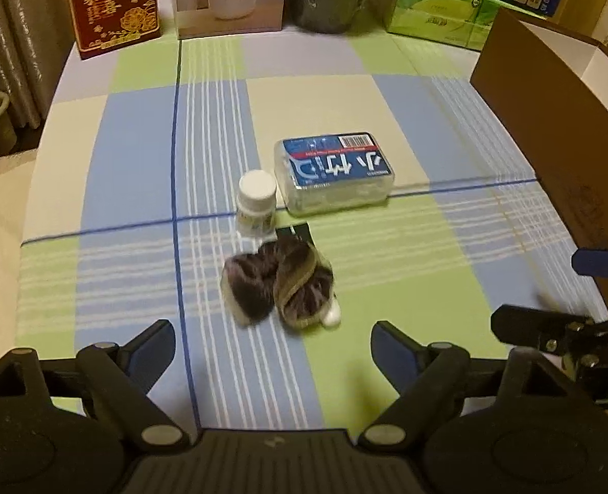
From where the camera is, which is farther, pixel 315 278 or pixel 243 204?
pixel 243 204

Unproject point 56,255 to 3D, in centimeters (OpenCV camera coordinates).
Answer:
(-18.2, 0.8, 24.0)

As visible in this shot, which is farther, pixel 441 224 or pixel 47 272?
pixel 441 224

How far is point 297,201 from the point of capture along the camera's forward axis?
0.901 feet

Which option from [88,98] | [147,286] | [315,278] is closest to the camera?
[315,278]

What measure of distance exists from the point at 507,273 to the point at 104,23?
1.596 feet

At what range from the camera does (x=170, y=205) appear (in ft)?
0.91

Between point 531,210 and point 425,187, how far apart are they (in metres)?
0.12

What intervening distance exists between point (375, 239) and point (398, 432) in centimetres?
23.1

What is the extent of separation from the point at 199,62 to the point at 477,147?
1.047 ft

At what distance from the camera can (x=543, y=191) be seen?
1.155 feet

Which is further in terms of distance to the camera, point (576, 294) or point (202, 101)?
point (202, 101)

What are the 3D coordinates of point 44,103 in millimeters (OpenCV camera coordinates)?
(-1043, -578, 1200)

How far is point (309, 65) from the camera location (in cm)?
39.9

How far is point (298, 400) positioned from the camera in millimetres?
215

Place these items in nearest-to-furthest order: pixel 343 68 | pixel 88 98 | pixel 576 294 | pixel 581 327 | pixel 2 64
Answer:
pixel 581 327 → pixel 576 294 → pixel 88 98 → pixel 343 68 → pixel 2 64

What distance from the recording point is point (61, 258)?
239 mm

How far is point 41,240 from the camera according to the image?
0.24 meters

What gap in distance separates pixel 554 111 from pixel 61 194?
0.47m

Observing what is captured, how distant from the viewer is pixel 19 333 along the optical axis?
0.670ft

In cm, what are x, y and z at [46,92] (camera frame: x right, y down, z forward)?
(-101.8, -61.4, 117.2)

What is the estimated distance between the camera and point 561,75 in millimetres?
289

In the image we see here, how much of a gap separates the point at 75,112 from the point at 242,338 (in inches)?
11.16
